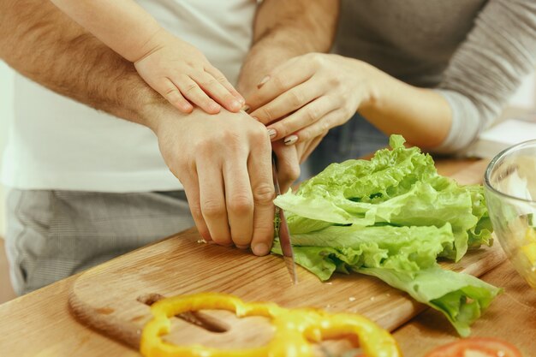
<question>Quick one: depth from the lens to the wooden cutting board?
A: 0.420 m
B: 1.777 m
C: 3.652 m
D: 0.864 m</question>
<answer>D</answer>
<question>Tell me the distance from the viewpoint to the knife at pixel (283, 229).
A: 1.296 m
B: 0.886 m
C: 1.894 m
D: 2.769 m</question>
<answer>B</answer>
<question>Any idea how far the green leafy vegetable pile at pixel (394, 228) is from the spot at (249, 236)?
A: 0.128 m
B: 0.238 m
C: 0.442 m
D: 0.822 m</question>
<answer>A</answer>
